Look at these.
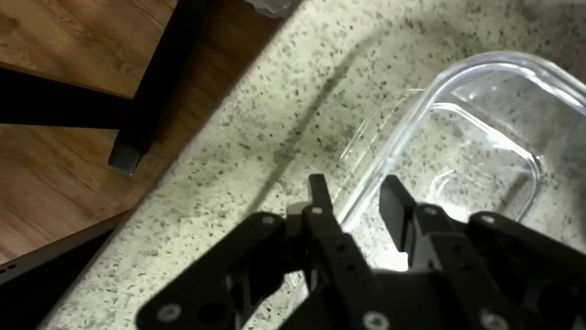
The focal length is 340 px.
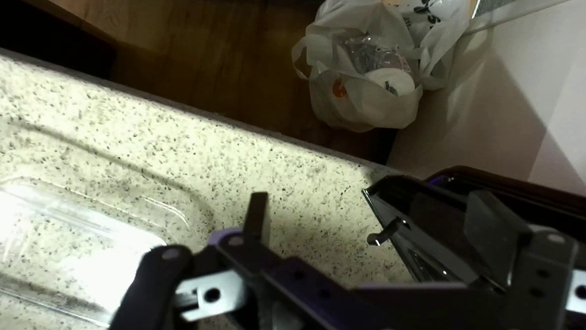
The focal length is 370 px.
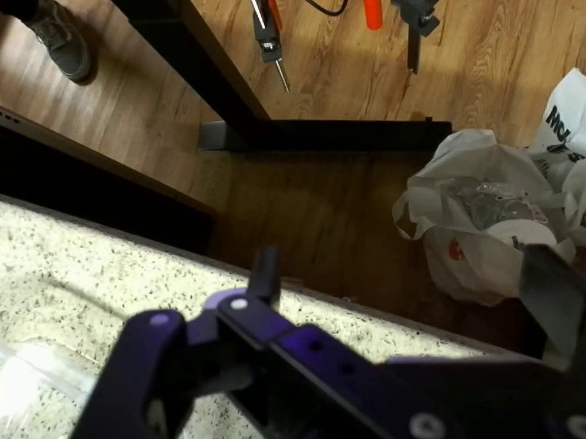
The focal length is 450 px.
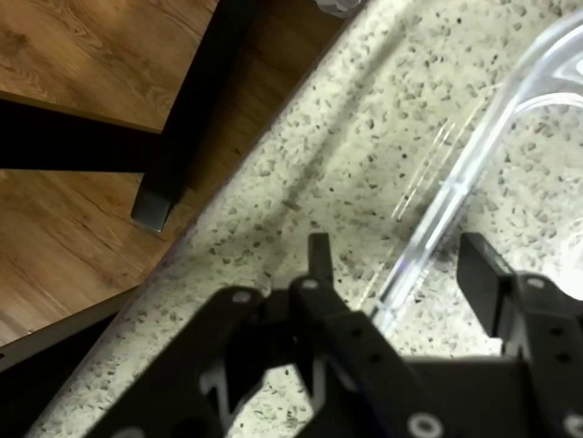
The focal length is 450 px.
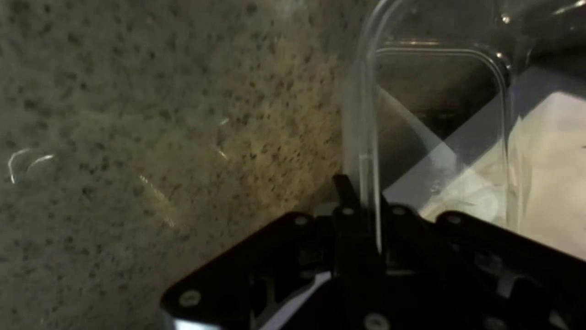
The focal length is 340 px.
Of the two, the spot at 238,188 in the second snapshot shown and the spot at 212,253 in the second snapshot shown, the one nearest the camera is the spot at 212,253 in the second snapshot shown.
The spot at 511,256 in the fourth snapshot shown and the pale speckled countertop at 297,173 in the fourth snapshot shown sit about 9.5 cm from each other.
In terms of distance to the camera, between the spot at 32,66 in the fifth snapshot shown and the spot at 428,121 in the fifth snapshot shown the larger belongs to the spot at 428,121 in the fifth snapshot shown.
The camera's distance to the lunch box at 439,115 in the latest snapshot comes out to 26.1 cm.
